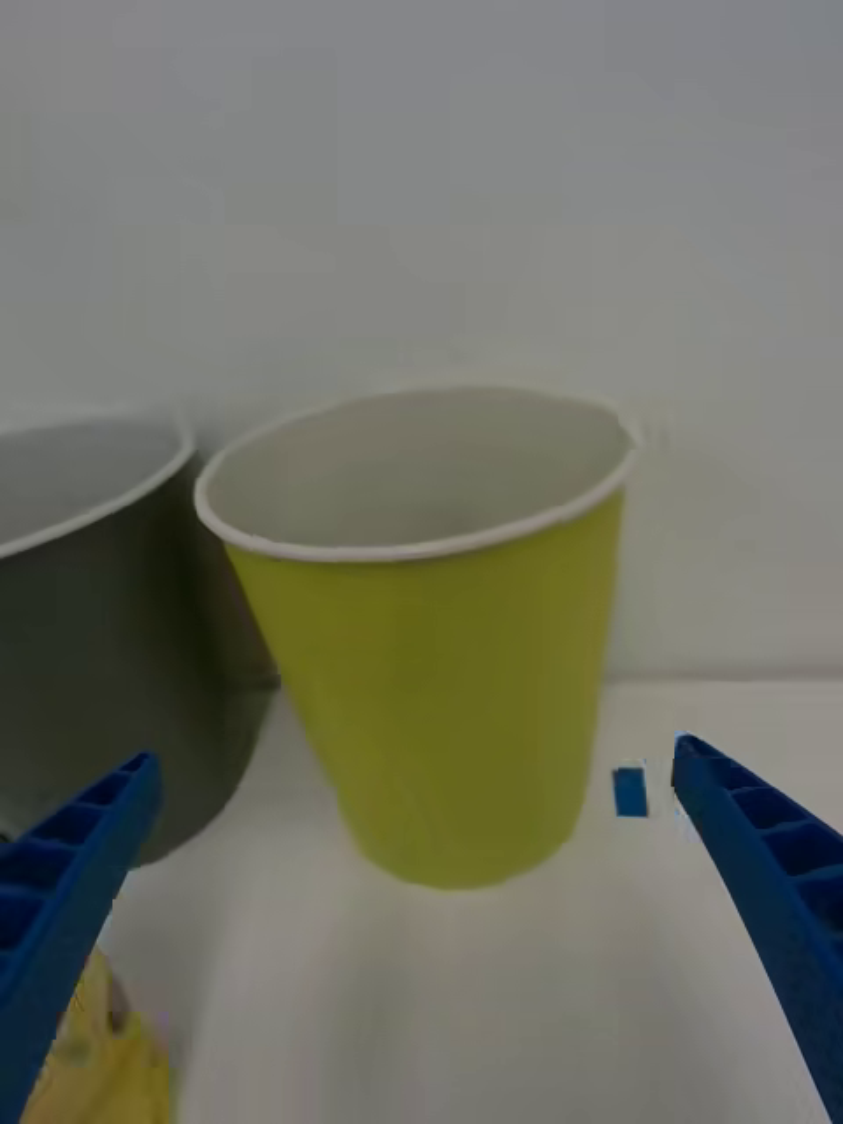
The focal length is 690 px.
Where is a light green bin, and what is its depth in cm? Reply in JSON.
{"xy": [438, 685], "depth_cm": 28.9}
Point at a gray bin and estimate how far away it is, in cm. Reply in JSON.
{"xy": [97, 615], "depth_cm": 32.6}
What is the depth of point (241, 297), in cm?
39.8
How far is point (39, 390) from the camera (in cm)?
44.2
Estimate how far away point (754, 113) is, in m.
0.326
